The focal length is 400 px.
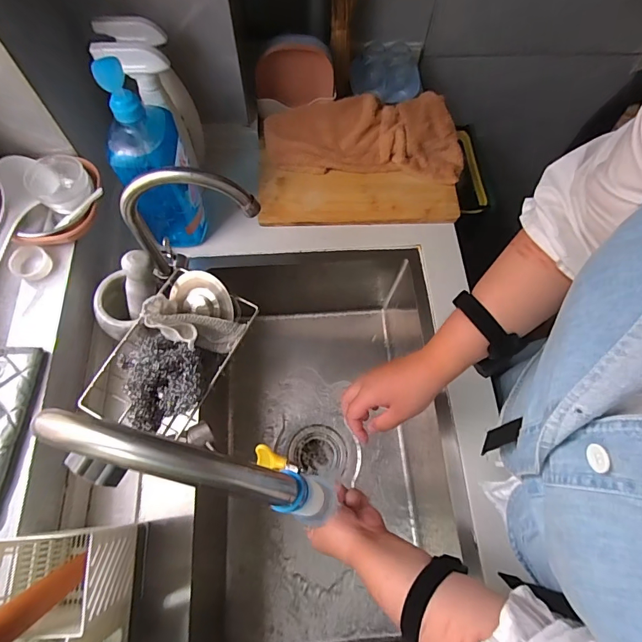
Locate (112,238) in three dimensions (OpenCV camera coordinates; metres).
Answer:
(-0.363, -0.143, 0.702)

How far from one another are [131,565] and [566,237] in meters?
0.58

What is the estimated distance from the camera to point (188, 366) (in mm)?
400

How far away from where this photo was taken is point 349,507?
499 mm

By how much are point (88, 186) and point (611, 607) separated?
67.6cm

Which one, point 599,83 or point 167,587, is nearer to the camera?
point 167,587

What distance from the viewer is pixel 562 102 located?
105.3 centimetres

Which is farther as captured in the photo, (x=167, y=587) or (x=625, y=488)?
(x=167, y=587)

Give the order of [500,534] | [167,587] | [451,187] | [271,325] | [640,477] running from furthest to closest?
1. [271,325]
2. [451,187]
3. [167,587]
4. [500,534]
5. [640,477]

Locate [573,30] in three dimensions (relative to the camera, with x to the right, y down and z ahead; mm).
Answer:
(571, -657, 912)

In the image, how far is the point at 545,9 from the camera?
87.7 cm

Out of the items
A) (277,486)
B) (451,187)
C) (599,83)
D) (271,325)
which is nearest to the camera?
(277,486)

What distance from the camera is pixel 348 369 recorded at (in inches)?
33.12

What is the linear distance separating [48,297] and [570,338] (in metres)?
0.62

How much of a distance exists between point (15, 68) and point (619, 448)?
0.68 m

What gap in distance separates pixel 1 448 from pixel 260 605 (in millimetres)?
468

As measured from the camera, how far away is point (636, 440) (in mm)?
198

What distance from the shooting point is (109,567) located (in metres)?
0.42

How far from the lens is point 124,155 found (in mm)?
524

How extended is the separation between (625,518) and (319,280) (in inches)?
23.65

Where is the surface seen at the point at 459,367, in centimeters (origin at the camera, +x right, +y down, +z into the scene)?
(15.9, 5.4, 46.4)

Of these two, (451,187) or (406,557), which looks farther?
(451,187)

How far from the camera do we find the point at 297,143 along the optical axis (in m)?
0.75
